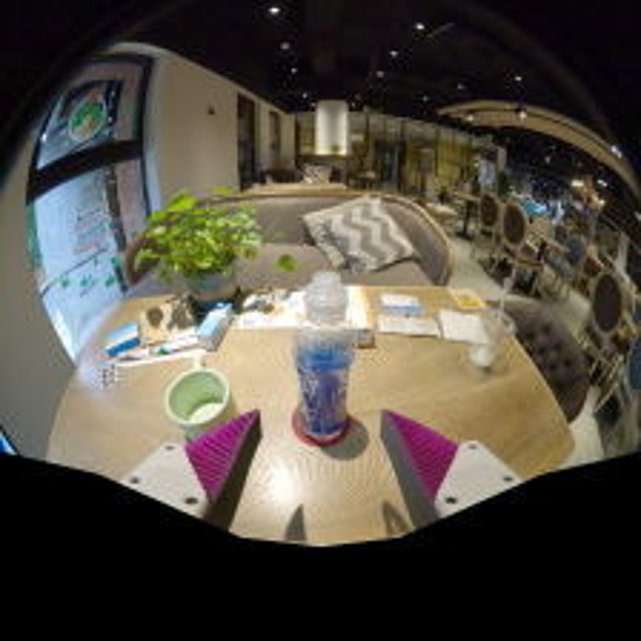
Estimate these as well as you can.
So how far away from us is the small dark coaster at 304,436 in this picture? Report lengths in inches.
Depth: 13.4 inches.
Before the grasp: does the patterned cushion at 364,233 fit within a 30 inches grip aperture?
Yes
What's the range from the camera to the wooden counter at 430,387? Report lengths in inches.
16.2 inches.
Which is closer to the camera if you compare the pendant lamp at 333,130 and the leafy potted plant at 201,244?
The leafy potted plant is nearer.
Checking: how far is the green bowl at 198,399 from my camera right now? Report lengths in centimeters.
Looks like 35.5 centimeters.
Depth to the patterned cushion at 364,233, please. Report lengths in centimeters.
Its depth is about 125.0 centimeters.
